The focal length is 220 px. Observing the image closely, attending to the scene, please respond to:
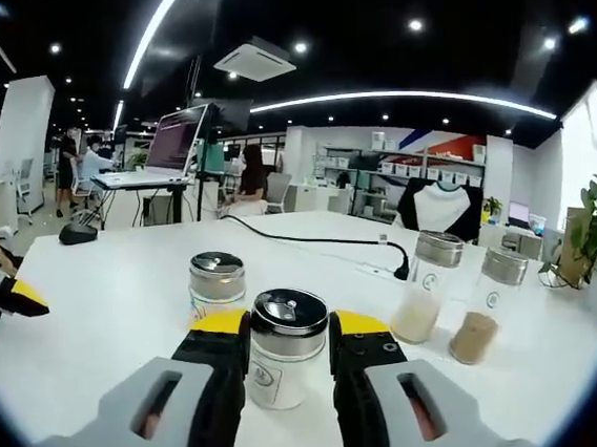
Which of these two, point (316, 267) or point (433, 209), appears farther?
point (433, 209)

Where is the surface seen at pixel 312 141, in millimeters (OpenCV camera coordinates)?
(391, -2204, 5651)

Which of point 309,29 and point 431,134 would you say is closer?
point 309,29

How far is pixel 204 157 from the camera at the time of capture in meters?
1.666

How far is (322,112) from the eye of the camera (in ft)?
17.033

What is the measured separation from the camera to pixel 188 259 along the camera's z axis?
0.349 meters

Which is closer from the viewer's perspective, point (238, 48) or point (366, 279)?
point (366, 279)

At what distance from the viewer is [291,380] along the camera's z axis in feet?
0.352

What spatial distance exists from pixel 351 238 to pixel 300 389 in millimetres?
546

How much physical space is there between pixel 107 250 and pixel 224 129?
1.697m

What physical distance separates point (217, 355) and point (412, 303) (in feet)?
0.677

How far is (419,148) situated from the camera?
14.655 feet

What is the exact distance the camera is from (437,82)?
2647 millimetres

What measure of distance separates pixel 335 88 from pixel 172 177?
14.139ft

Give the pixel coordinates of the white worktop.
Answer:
[103,297]

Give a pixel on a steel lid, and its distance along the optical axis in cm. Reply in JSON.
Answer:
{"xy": [287, 352], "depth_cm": 10.3}

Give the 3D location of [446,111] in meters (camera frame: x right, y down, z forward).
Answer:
(3.289, -2.400, 3.621)

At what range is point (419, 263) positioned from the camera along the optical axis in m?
0.196

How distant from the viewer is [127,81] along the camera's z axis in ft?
8.355
